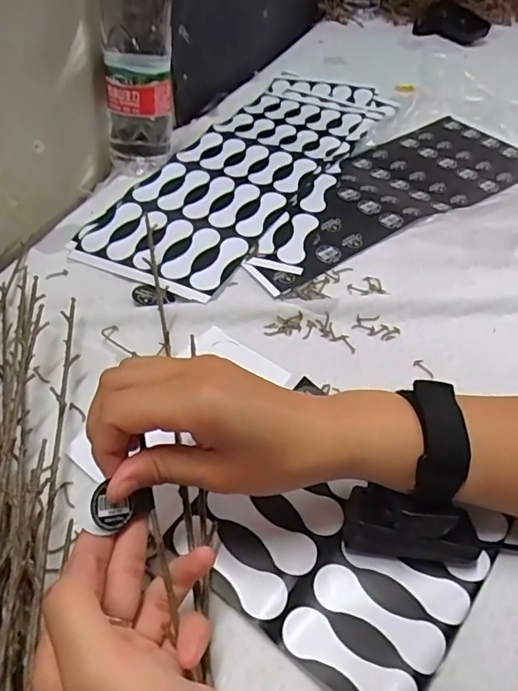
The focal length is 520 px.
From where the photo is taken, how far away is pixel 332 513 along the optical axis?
317 mm

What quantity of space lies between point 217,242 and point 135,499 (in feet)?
0.90

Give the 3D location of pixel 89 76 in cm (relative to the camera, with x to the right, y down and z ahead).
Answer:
(-16.3, -25.8, 50.1)

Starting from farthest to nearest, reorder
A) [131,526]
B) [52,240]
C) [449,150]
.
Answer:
[449,150] → [52,240] → [131,526]

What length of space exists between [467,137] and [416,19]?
0.38 meters

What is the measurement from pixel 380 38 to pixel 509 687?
0.92 meters

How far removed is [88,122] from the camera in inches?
20.71

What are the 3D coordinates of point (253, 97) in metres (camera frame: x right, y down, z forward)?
(-0.008, -0.326, 0.687)

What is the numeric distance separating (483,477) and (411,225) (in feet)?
0.92

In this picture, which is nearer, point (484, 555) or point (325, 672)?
point (325, 672)

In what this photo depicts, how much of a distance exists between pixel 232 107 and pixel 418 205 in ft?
0.97

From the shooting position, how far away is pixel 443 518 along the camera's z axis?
0.28 m

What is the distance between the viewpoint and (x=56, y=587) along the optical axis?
20.0 centimetres

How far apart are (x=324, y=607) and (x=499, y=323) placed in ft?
0.87

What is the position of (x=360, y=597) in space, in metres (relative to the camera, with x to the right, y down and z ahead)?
(0.055, 0.137, 0.285)

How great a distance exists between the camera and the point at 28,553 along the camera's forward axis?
27.5cm

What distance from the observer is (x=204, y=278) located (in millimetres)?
439

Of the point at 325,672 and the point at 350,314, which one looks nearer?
the point at 325,672

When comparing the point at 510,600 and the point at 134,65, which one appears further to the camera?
the point at 134,65

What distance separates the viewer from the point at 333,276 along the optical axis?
0.45 metres

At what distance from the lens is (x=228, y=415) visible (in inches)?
9.20

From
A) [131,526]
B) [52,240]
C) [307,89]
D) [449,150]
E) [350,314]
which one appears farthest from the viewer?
[307,89]

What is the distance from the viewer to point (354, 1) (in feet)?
2.94
